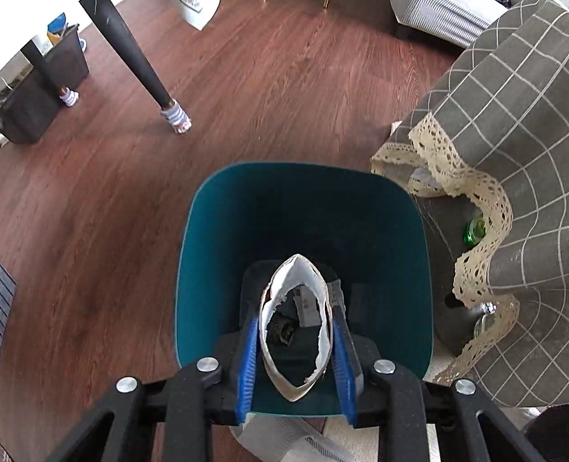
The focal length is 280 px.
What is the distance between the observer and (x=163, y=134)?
613 mm

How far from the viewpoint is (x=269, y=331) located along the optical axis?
0.43 metres

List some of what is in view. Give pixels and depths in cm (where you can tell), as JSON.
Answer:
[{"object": "grey checked cloth", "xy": [566, 148]}, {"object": "squashed brown-and-white paper cup", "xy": [295, 328], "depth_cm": 44.9}, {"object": "teal trash bin", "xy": [225, 215], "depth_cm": 30.5}]

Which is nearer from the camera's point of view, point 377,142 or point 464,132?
point 464,132

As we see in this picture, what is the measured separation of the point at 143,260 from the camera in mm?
501

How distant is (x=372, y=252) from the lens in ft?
1.20

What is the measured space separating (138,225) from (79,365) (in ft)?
1.11

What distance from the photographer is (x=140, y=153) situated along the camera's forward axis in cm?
59.2

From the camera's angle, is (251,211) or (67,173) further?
(67,173)

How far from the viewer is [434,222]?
1.352 feet

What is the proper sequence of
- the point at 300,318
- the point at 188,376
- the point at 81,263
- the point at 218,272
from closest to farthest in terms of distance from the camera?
the point at 188,376 < the point at 218,272 < the point at 300,318 < the point at 81,263

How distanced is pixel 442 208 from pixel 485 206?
213mm

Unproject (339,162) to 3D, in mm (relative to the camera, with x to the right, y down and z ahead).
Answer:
(123, -156, 602)

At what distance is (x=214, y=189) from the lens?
257 mm

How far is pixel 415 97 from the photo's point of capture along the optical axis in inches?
28.12

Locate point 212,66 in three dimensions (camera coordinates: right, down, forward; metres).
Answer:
(-0.225, -0.508, 0.719)

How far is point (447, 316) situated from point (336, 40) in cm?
93.6

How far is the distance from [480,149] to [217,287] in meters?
0.32
